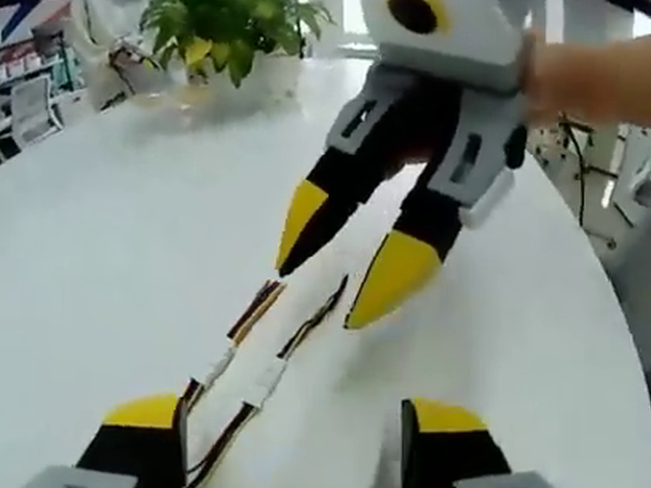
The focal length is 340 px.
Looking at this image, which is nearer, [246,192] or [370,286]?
[370,286]

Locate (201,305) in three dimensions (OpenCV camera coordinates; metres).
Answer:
(-0.083, 0.042, 0.215)

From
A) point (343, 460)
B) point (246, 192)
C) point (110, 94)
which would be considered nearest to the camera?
point (343, 460)

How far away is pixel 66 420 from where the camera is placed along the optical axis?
131 millimetres

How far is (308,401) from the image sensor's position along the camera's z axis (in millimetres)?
162

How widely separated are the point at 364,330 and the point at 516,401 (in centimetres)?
10.5

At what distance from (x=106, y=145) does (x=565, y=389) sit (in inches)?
29.47

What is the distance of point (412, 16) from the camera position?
0.114 meters

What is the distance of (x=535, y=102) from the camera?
0.464ft

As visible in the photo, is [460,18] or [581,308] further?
[581,308]

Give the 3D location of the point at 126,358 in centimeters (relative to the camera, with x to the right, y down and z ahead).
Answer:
(-12.2, 7.1, 17.4)

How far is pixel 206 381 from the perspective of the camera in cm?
16.2

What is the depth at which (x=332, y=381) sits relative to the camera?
17.2cm

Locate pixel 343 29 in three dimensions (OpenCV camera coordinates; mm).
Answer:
(342, -3251, 4370)

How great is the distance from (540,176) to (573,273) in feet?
0.742

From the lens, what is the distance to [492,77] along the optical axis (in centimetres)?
12.2

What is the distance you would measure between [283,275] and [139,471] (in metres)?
0.118

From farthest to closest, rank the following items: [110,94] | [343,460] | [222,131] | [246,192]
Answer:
[110,94] > [222,131] > [246,192] > [343,460]

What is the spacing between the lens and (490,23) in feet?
0.316

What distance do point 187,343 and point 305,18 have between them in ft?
2.113

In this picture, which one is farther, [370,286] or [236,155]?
[236,155]

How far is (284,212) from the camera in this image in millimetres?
311

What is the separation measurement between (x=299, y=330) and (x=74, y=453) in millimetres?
155
